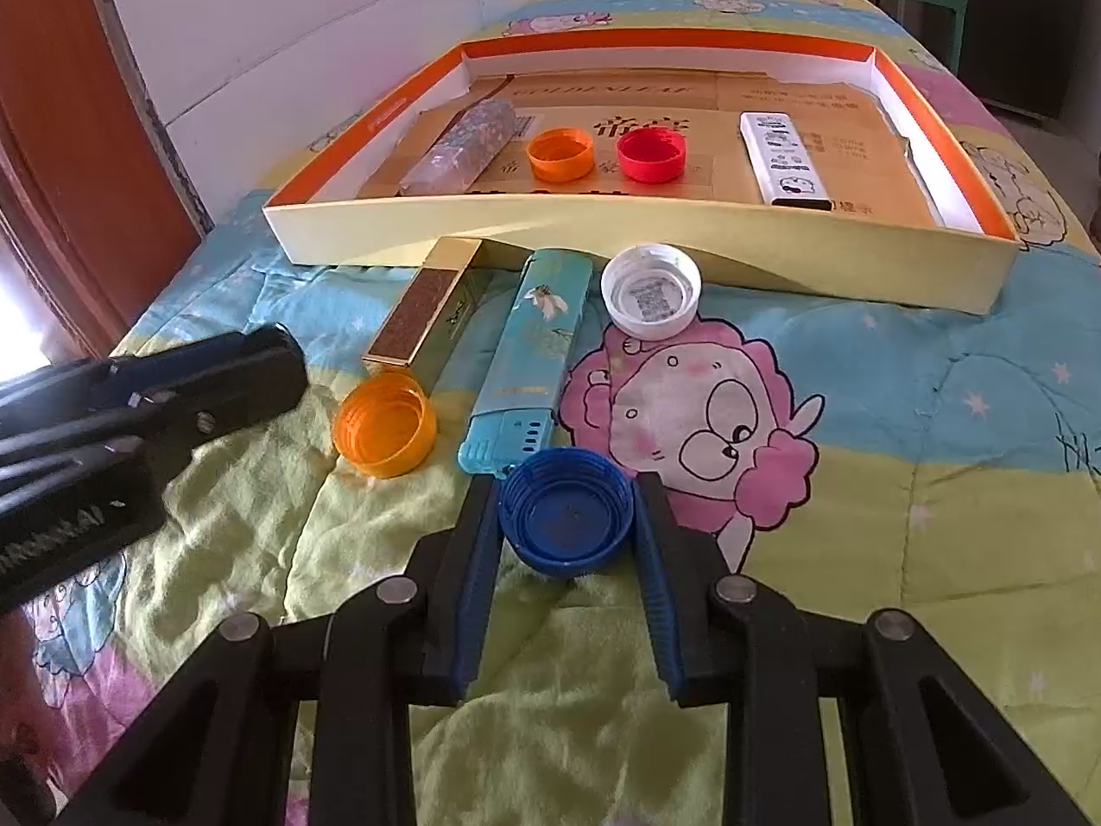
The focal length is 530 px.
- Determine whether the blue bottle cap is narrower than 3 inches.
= yes
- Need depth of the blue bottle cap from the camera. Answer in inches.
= 4.8
